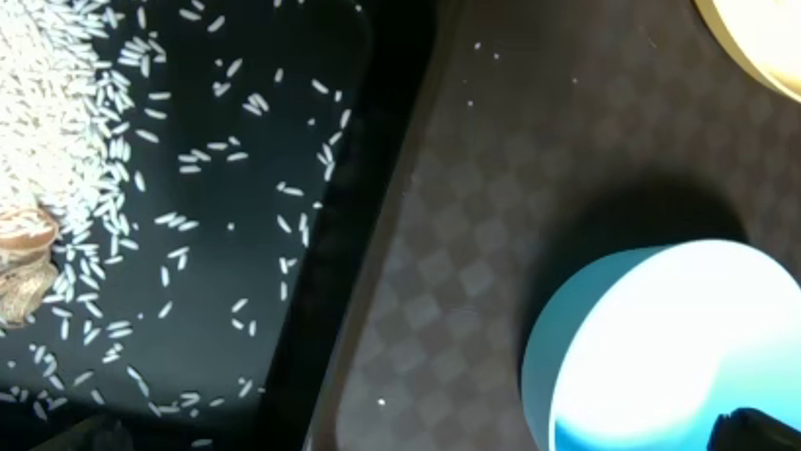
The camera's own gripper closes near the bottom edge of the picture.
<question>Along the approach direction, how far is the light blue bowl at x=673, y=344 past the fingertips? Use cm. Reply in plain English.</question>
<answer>It's 15.1 centimeters.</answer>
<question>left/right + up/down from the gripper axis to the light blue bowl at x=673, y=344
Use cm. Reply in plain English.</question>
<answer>Move the gripper 11.0 centimeters right and 9.5 centimeters down.</answer>
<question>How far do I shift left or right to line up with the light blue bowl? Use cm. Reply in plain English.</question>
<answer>That's 11.0 centimeters right.</answer>
